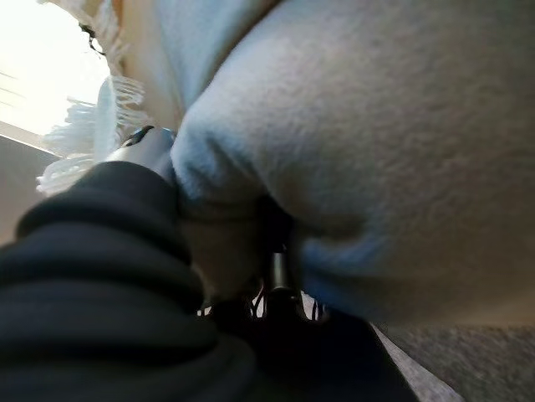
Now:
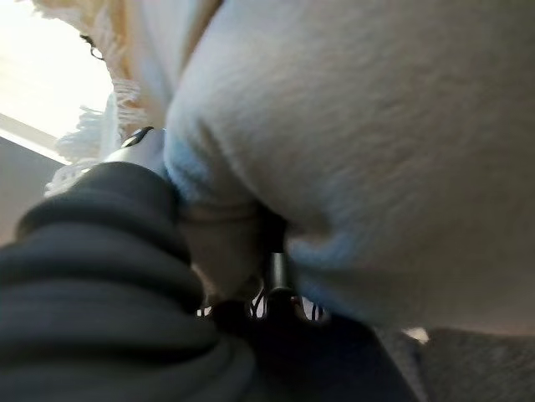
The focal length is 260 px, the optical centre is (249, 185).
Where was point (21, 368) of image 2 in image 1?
on the gripper
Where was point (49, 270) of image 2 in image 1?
on the gripper
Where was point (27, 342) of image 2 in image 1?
on the gripper
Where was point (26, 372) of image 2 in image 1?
on the gripper
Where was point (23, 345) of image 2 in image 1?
on the gripper
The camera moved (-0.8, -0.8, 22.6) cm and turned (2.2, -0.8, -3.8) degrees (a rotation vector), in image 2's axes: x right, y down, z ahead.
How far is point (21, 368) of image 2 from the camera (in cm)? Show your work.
Match in image 1: it moves with the camera, so can't triangulate
Depth ≈ 3.8 cm
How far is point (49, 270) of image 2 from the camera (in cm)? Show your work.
Match in image 1: it moves with the camera, so can't triangulate
Depth ≈ 4.5 cm
